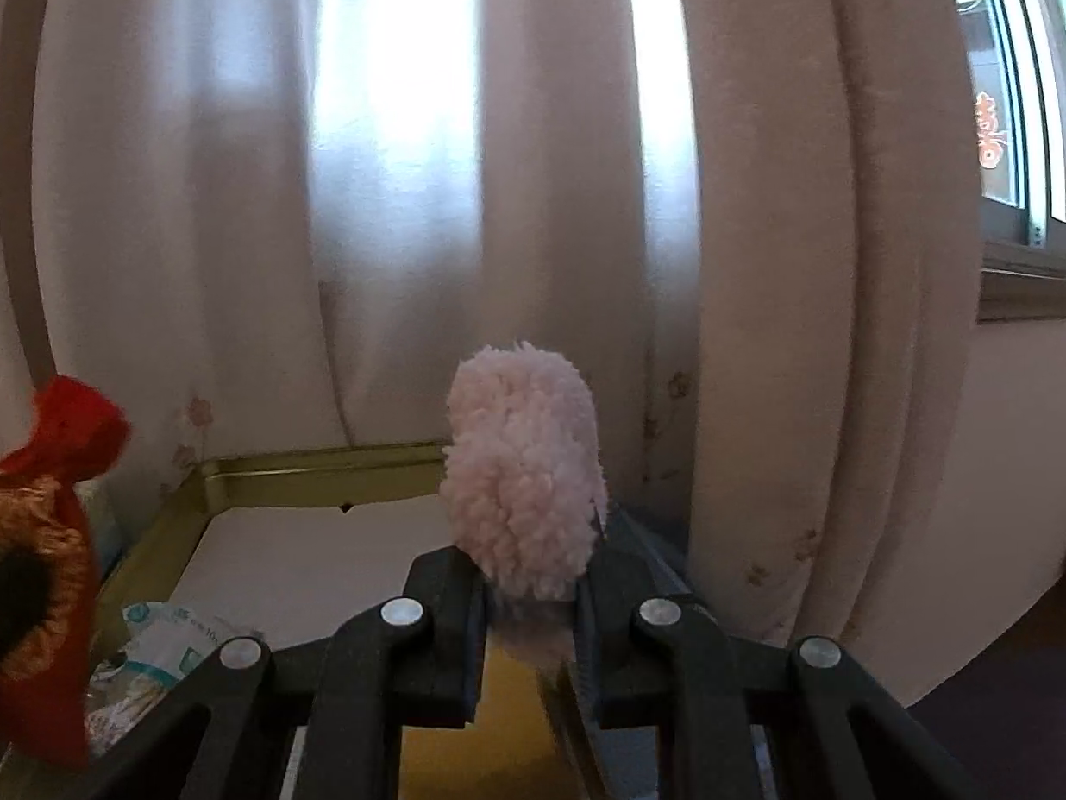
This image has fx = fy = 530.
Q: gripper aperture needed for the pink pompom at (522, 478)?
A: Approx. 0.032 m
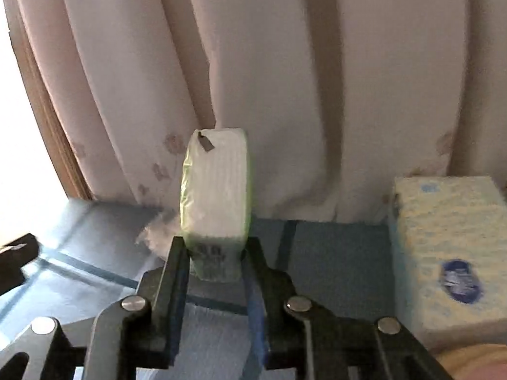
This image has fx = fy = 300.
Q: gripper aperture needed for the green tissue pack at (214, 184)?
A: Approx. 0.026 m
